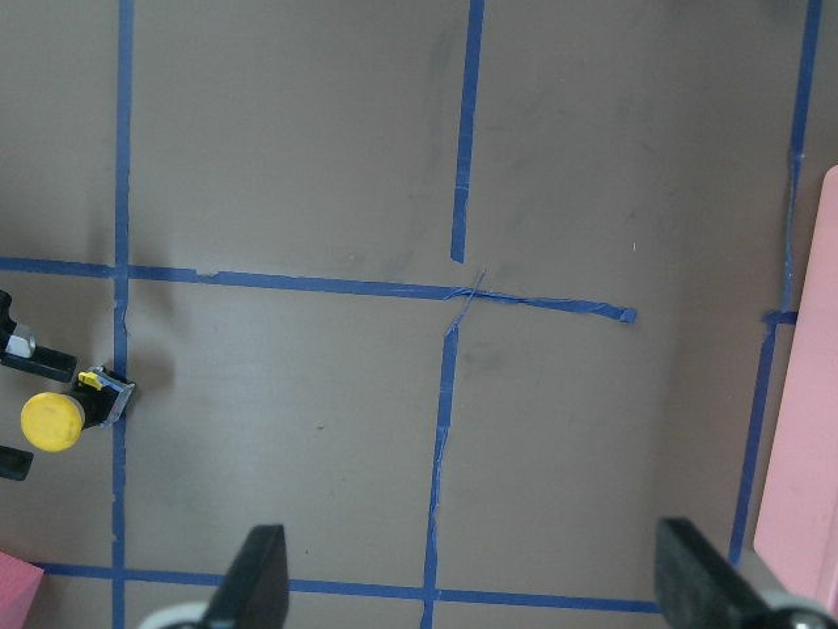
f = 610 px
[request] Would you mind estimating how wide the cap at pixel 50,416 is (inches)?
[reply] 1.5
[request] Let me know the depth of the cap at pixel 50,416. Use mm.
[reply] 378
